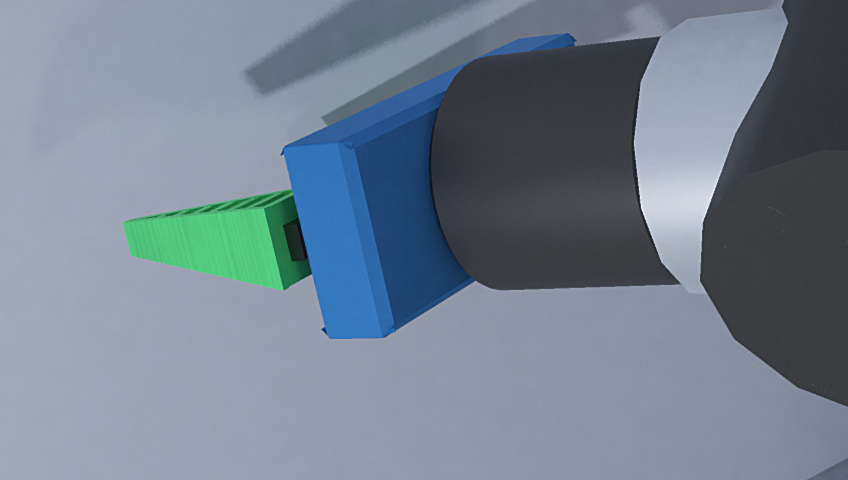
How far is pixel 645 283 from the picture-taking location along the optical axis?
1.878 ft

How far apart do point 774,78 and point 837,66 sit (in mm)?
24

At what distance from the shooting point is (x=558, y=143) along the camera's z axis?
55.6 centimetres

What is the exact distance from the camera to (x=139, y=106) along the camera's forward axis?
0.687 meters

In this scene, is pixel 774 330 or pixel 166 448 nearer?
pixel 774 330

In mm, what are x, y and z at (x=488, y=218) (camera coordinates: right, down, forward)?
(18, -6, 573)

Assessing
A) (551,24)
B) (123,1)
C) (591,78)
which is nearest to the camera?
(591,78)

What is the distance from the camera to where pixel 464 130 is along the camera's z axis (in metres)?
0.575

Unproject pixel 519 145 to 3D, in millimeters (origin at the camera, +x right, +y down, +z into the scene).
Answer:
(27, -26, 563)

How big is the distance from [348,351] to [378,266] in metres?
0.229

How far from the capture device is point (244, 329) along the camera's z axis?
763 millimetres

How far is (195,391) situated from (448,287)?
0.689 feet

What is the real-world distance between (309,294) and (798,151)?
321 mm

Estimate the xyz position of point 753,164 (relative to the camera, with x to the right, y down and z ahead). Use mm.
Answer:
(79, -18, 484)

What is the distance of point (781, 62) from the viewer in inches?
20.12

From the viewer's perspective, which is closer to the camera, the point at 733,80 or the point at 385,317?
the point at 733,80

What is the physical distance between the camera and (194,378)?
76.8cm

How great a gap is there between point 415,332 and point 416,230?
22.2cm

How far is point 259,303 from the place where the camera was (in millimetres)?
758

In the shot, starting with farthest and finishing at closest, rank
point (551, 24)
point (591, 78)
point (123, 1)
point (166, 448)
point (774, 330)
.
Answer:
point (166, 448)
point (551, 24)
point (123, 1)
point (591, 78)
point (774, 330)

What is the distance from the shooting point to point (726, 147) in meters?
0.522

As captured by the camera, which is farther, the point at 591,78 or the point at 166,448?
the point at 166,448

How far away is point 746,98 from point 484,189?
8.5 cm
